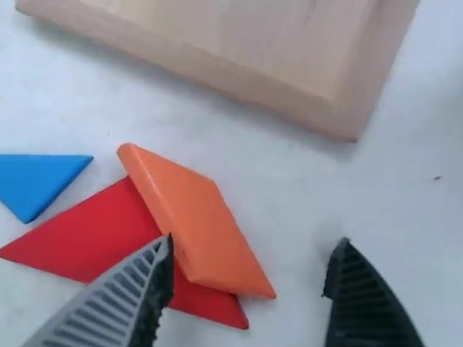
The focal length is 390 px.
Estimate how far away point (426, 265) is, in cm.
14.1
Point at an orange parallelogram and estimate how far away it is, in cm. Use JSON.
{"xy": [192, 219], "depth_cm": 12.8}
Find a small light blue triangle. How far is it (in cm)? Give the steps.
Position in the image: (28, 180)
Edge pixels: (24, 223), (25, 154)
Apparent size = sqrt((25 - 24)^2 + (223 - 154)^2) = 69 px
Actual size: about 2.6 cm
Depth = focal length * actual size / apparent size = 390 * 2.6 / 69 = 14.7 cm
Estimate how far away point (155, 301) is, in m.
0.104
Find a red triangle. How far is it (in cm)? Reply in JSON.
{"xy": [83, 235], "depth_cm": 14.5}
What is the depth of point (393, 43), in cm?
12.9
